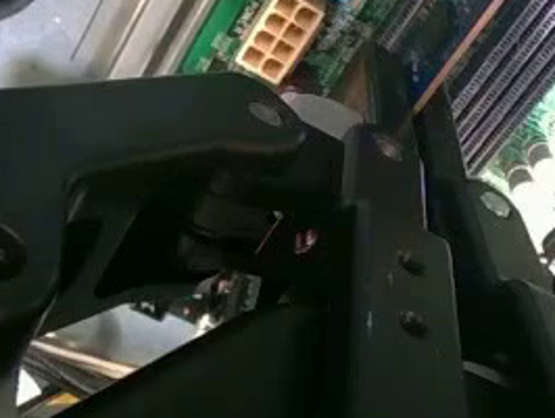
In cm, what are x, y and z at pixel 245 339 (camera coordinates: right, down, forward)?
(-0.3, 1.3, 8.4)

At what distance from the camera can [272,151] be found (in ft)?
0.349

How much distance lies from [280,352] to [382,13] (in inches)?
3.86

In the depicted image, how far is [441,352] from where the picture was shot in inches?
3.19

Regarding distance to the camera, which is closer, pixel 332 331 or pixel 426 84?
pixel 332 331

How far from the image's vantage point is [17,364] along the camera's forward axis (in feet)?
0.247

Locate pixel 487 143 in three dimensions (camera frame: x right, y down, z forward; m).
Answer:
(0.045, -0.014, 0.174)

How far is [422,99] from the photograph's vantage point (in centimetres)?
14.7

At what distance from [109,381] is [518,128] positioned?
131 millimetres

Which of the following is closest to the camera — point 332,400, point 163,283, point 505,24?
point 332,400

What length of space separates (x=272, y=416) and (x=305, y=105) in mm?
67

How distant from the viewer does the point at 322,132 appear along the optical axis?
12.3 centimetres

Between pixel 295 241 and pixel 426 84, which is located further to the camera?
pixel 426 84

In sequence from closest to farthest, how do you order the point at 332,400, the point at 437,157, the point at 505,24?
the point at 332,400 → the point at 437,157 → the point at 505,24

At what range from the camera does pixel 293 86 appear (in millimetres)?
171

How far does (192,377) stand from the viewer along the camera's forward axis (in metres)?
0.077

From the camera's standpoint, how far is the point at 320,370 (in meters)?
0.082

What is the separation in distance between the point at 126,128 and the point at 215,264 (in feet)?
0.078

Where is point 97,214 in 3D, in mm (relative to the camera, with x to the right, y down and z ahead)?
(-19, 0, 92)

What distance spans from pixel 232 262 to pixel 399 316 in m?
0.033

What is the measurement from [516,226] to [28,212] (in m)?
0.074

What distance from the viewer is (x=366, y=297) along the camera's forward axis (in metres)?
0.084

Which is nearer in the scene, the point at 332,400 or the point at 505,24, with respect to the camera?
the point at 332,400
